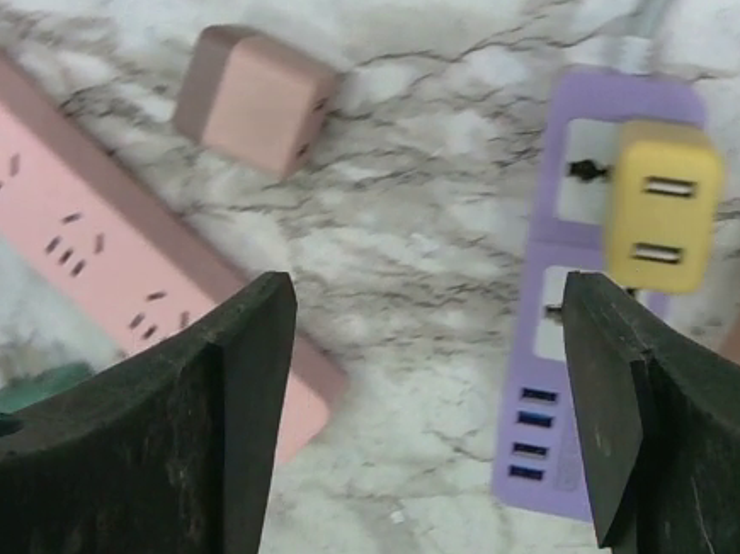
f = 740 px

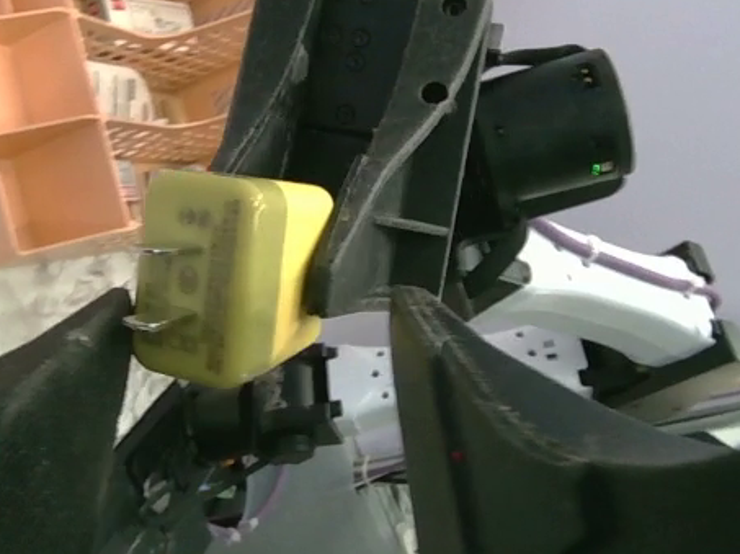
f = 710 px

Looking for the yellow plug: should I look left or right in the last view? left
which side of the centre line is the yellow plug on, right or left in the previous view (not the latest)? right
